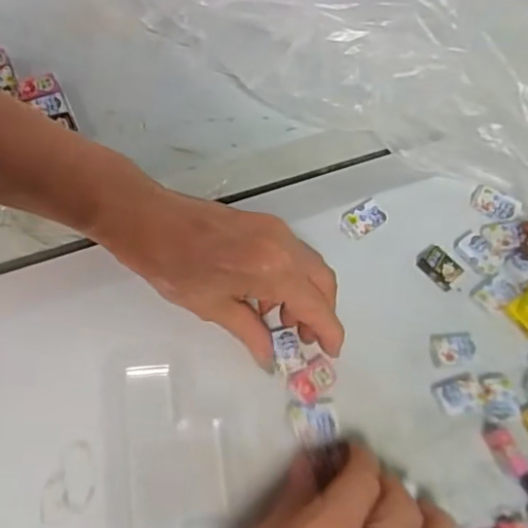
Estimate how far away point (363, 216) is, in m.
0.376
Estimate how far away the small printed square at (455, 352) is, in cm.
35.6
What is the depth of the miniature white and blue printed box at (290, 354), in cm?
35.0
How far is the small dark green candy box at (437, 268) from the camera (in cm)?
36.9
